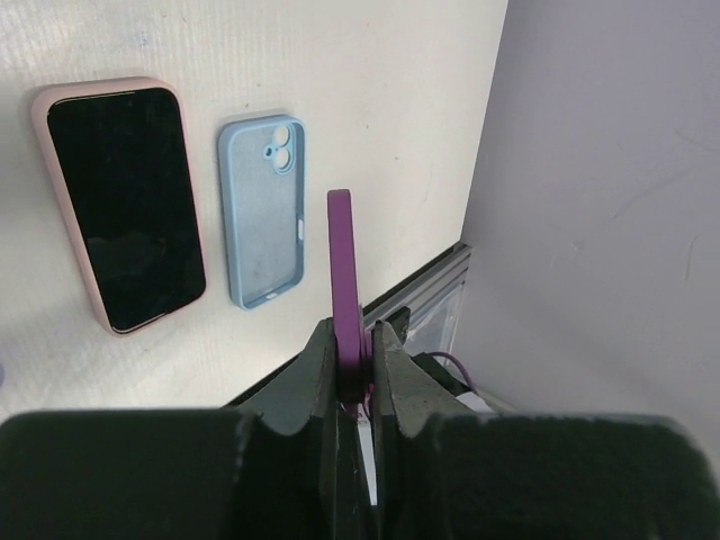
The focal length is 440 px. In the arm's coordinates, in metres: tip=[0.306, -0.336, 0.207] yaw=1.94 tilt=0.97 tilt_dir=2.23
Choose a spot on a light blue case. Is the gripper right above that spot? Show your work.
Light blue case: at (263, 190)
Going straight down, the gripper lands at: (88, 193)
Gap right in the image: about 0.124 m
Gap up in the image: about -0.049 m
Image right, in the arm's axes = (cos(yaw), sin(yaw)) = (cos(1.94), sin(1.94)) = (-0.361, 0.933)
Image up, in the arm's axes = (-sin(yaw), cos(yaw)) = (-0.933, -0.361)
Move = gap right * image right + gap up * image up = 0.124 * (-0.361, 0.933) + (-0.049) * (-0.933, -0.361) = (0.001, 0.133) m
New position = tip + move = (0.306, -0.336) + (0.001, 0.133) = (0.307, -0.203) m
Distance to move = sqrt(0.001^2 + 0.133^2) = 0.133 m
Lined up (within 0.02 m)? 0.133 >= 0.02, so no
